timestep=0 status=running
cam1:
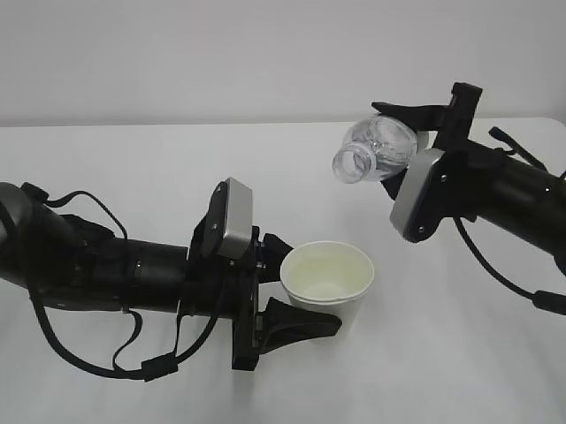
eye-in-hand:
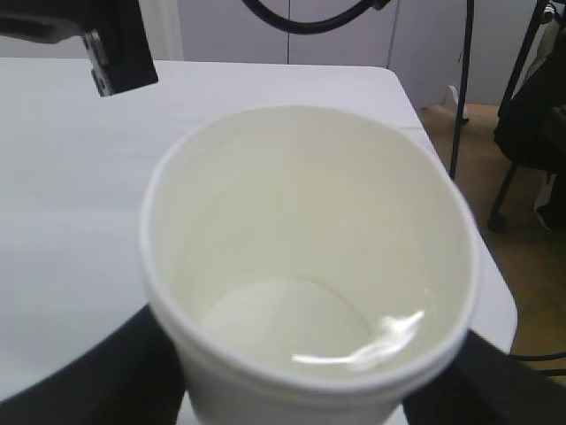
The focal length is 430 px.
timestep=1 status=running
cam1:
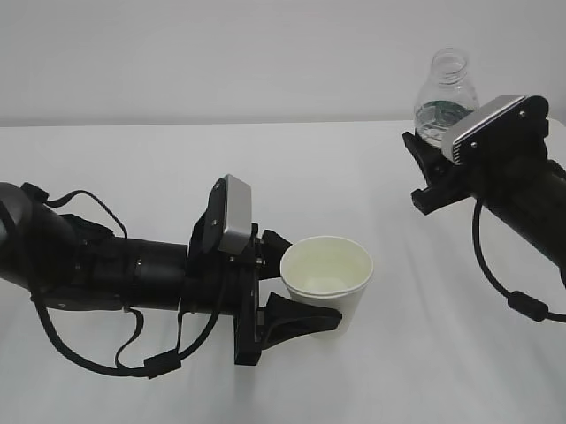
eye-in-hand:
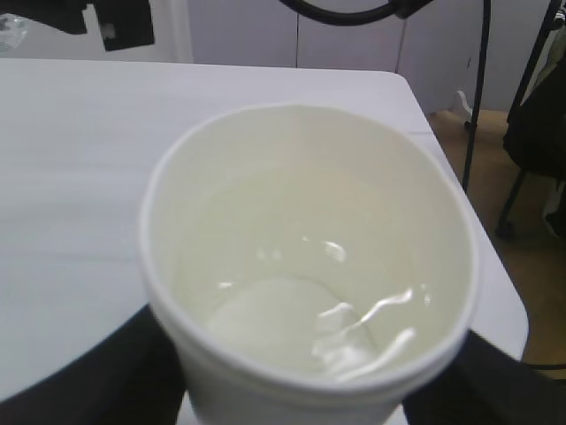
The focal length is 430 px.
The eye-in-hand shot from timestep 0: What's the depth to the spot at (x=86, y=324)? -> 22.9 centimetres
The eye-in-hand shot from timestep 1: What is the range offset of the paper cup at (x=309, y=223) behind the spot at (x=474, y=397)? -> 5.9 centimetres
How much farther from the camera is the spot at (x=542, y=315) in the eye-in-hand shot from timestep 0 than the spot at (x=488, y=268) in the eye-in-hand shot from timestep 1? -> 81.0 centimetres
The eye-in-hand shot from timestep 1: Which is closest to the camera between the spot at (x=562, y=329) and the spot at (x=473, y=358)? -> The spot at (x=473, y=358)
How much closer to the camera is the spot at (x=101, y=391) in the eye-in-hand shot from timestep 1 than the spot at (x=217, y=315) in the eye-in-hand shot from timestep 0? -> 6.2 centimetres
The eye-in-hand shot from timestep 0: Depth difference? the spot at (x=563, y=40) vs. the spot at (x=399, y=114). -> 56.0 centimetres
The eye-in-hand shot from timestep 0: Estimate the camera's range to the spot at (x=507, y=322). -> 22.9 centimetres
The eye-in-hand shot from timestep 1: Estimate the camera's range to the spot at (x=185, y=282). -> 11.3 centimetres
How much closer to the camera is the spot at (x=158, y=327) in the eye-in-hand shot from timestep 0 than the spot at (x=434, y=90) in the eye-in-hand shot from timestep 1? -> 152.7 centimetres
